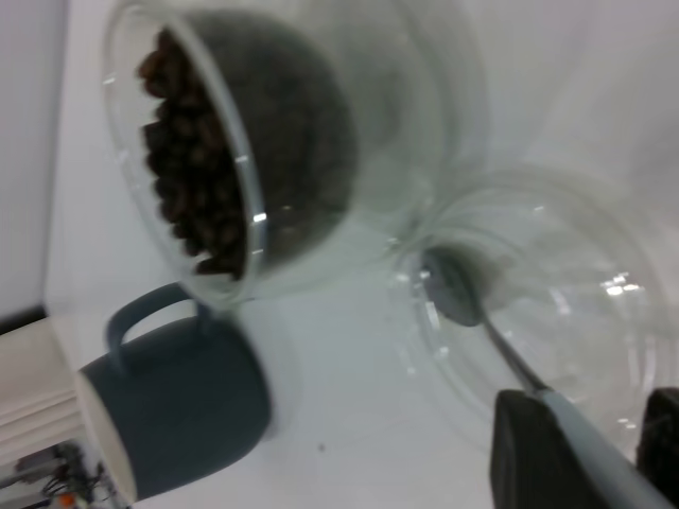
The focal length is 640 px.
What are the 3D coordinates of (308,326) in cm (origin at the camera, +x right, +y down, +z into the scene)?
(-1.3, 3.2, 31.6)

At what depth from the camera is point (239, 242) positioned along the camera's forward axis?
0.188 m

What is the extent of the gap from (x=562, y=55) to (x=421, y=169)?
0.062m

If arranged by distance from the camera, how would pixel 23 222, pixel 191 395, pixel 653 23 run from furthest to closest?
pixel 23 222, pixel 191 395, pixel 653 23

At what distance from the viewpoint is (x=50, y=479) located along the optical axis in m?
2.082

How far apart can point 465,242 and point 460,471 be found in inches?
3.88

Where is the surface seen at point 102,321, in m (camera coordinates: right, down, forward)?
(-0.241, 0.063, 0.674)

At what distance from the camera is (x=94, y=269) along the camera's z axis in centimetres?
62.8

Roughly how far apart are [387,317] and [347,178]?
0.094 metres

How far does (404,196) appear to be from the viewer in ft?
0.736

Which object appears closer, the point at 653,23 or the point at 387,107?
the point at 653,23

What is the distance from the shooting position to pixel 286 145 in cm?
15.9

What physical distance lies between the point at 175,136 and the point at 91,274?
19.29 inches

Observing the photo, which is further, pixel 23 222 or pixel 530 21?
pixel 23 222

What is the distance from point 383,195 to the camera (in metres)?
0.232

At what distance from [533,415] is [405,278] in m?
0.132

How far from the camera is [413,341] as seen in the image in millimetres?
250

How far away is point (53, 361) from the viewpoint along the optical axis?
3.071ft

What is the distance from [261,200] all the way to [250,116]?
0.020 meters

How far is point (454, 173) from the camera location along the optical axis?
0.667ft

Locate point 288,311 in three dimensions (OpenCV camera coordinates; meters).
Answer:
(-0.023, 0.026, 0.327)

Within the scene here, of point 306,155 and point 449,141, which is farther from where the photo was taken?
point 449,141

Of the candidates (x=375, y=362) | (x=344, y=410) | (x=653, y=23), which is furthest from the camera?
(x=344, y=410)
